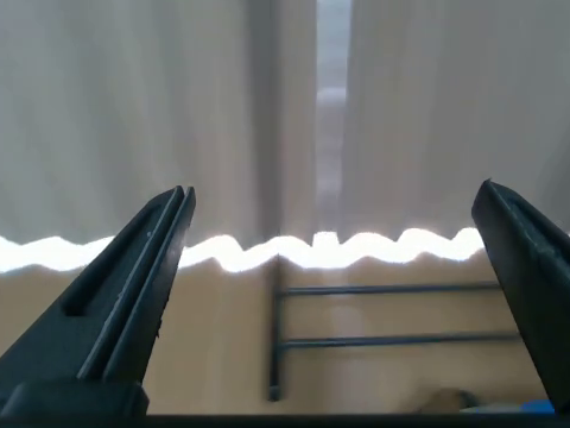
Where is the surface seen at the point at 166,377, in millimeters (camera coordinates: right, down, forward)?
(-255, 351, 840)

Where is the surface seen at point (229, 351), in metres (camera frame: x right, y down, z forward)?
(-0.127, 0.311, 0.885)

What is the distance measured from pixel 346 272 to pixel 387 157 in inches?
13.22

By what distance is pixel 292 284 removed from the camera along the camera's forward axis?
41.01 inches

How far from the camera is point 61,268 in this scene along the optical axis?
3.715ft

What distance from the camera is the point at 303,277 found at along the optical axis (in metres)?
1.065

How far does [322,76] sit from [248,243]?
508mm

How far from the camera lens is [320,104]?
0.869m

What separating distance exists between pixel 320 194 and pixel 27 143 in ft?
2.383

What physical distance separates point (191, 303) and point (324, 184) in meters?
0.458

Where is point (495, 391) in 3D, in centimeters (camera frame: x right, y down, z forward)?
(43.7, 36.9, 77.7)

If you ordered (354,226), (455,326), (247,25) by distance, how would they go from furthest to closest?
1. (354,226)
2. (455,326)
3. (247,25)

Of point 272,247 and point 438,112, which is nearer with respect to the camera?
point 438,112

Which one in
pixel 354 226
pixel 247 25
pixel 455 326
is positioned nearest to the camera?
pixel 247 25

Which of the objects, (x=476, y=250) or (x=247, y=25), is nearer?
(x=247, y=25)

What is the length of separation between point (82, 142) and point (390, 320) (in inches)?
33.82

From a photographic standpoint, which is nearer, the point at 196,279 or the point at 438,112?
the point at 438,112

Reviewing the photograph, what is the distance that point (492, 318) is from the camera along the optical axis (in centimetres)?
92.6

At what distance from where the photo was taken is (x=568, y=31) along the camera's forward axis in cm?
78.8

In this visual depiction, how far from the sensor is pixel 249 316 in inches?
37.80

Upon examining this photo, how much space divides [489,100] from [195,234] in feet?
2.716

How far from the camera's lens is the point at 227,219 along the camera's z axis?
1.057 metres

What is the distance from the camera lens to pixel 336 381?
81.8 cm
